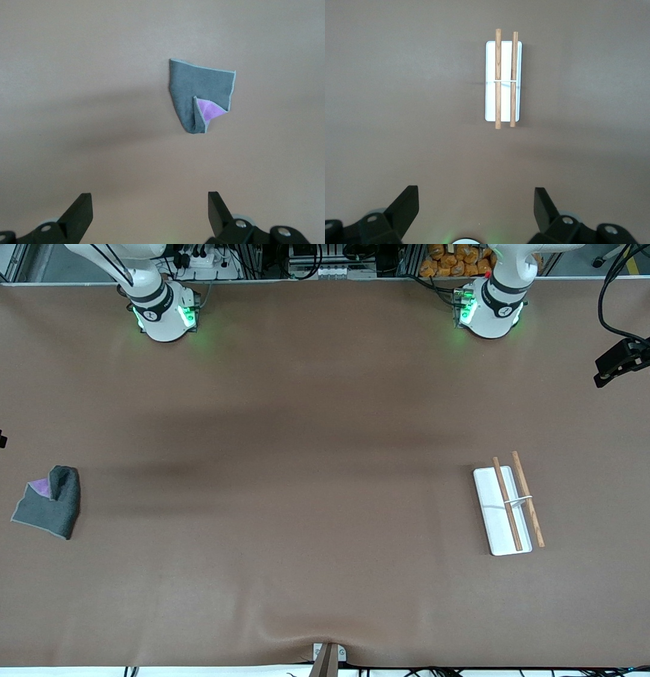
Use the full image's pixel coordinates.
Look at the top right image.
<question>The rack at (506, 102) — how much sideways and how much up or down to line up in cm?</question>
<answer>right 6.2 cm, then up 9.1 cm</answer>
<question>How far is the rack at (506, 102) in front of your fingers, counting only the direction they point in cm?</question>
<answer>43.4 cm</answer>
